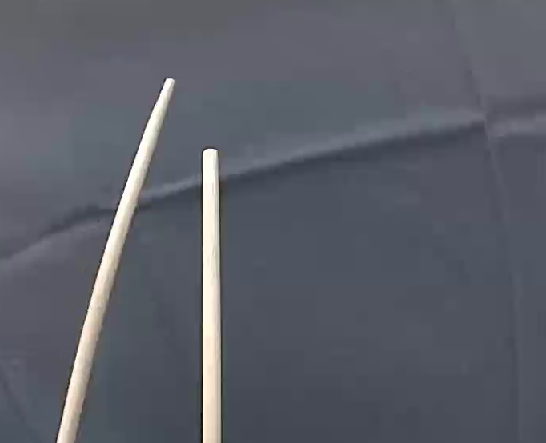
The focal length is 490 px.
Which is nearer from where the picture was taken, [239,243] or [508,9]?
[508,9]

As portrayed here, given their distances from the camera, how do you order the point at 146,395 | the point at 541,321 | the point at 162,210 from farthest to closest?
the point at 146,395 → the point at 162,210 → the point at 541,321

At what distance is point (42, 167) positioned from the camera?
0.28m

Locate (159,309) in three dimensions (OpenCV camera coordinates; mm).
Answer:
(-69, 54, 293)

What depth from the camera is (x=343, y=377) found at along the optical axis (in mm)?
272

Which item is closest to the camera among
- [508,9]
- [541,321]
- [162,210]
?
[508,9]

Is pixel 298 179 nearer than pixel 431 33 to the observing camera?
No

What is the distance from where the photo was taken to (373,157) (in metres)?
0.23

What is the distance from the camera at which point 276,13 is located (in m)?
0.22

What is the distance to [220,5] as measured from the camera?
229mm

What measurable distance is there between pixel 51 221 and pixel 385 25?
22.9cm

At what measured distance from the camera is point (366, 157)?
233mm

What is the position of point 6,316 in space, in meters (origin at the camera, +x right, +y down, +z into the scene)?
(-0.207, 0.067, 0.338)

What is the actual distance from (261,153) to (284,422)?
0.554 feet

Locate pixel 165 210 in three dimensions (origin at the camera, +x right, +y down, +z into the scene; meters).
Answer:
(-0.059, -0.007, 0.271)

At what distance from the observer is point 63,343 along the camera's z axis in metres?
0.33

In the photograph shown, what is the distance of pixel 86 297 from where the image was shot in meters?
0.31

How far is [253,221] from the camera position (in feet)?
0.85

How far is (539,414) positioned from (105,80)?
1.016 feet

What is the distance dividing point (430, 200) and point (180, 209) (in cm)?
13.1

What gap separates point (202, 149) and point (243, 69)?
0.155 ft

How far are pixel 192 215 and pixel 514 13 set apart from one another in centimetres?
19.7

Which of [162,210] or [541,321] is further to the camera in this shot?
[162,210]
